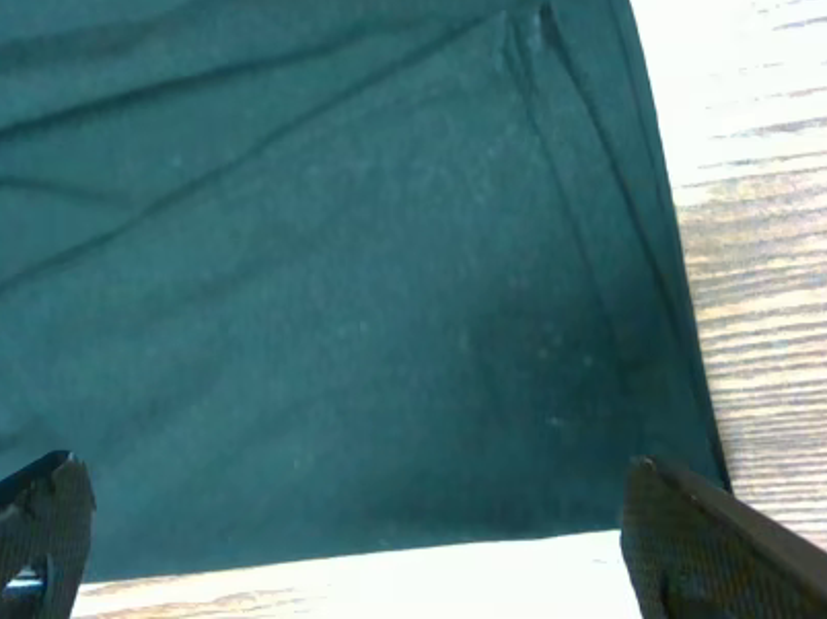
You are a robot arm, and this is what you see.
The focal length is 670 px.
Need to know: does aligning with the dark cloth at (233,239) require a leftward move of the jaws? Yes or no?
Yes

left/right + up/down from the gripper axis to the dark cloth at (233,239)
Left 4.7cm; down 3.4cm

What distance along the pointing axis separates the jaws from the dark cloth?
16.3cm

